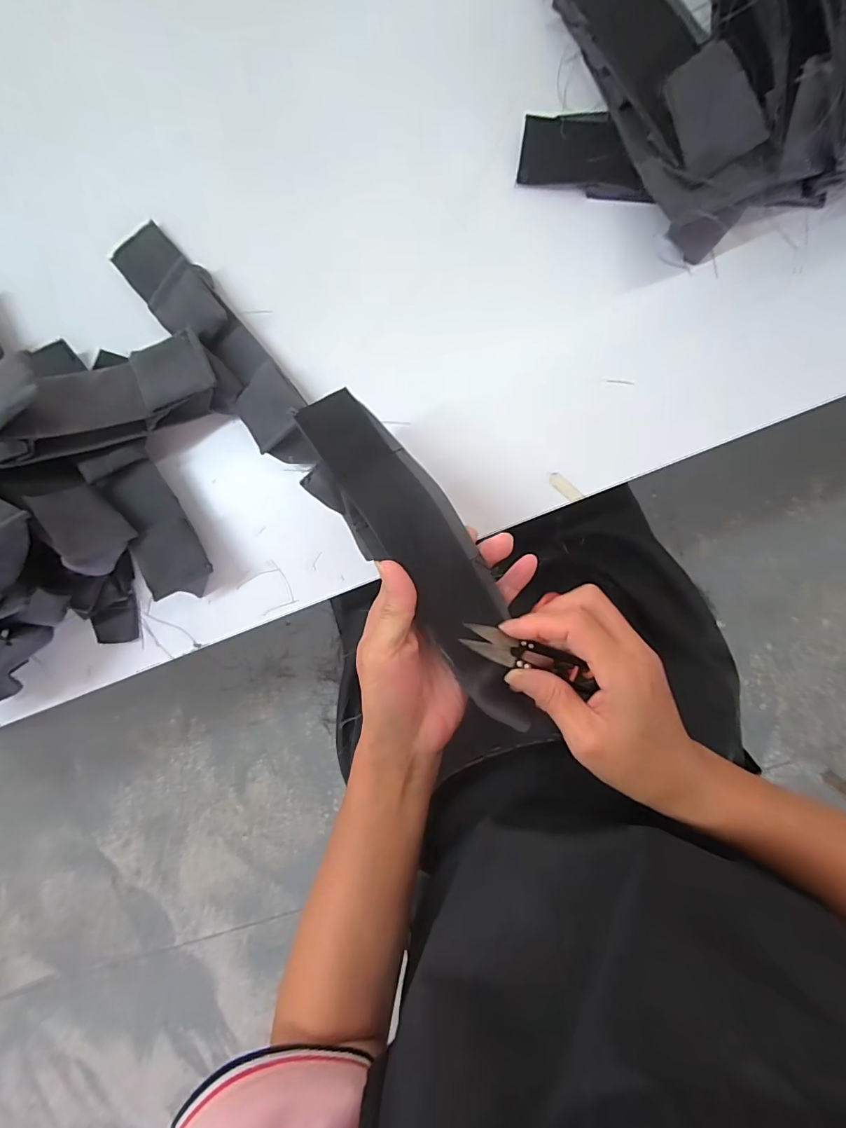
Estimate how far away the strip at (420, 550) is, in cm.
25.9
